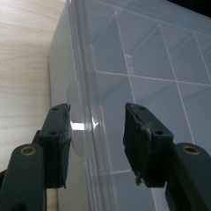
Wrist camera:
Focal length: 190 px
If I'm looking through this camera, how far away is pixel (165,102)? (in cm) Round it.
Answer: Its depth is about 23 cm.
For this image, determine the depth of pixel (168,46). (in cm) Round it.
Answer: Roughly 24 cm.
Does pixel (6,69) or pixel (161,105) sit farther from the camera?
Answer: Pixel (161,105) is further.
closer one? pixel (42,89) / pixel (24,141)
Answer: Looks like pixel (24,141).
